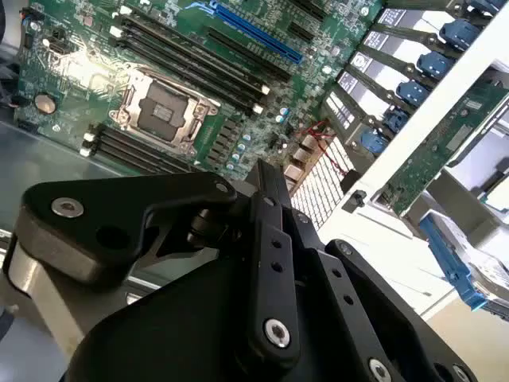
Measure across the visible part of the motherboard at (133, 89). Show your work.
True size ≈ 32.1 cm
Endpoints: (18, 89), (327, 89)
Apparent size = 327 − 18 = 309 px
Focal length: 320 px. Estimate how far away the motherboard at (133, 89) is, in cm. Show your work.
Distance from the camera = focal length × true size / apparent size = 320 × 32.1 / 309 = 33.2 cm
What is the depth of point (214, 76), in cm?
31.5
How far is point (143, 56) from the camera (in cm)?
30.5
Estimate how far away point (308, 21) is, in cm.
29.1
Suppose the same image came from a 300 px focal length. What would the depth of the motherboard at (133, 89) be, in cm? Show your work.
Distance from the camera = focal length × true size / apparent size = 300 × 32.1 / 309 = 31.2 cm
